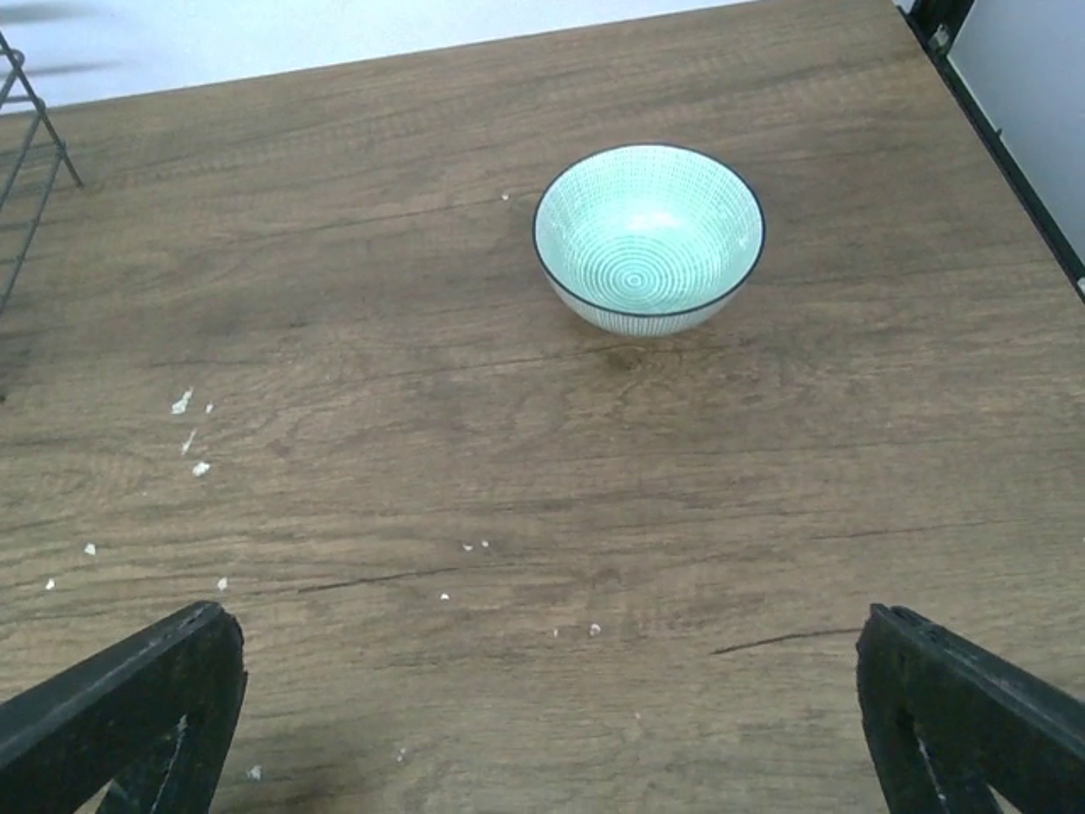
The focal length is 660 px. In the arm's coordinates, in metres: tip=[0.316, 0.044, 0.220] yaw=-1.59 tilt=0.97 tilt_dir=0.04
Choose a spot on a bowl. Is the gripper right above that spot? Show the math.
Bowl: pixel (650, 229)
Going straight down, the gripper lands at: (590, 741)
Offset right in the picture ≈ 0.042 m
Offset up in the picture ≈ 0.257 m
Picture right, in the arm's axes = (cos(yaw), sin(yaw)) = (cos(-1.59), sin(-1.59)) = (-0.019, -1.000)
Picture up, in the arm's axes = (-sin(yaw), cos(yaw)) = (1.000, -0.019)
Move = offset right * picture right + offset up * picture up = 0.042 * (-0.019, -1.000) + 0.257 * (1.000, -0.019) = (0.256, -0.047) m
New position = tip + move = (0.316, 0.044) + (0.256, -0.047) = (0.572, -0.003) m
Distance to move = sqrt(0.256^2 + (-0.047)^2) = 0.260 m
Lined up (within 0.02 m)? 0.260 >= 0.02, so no
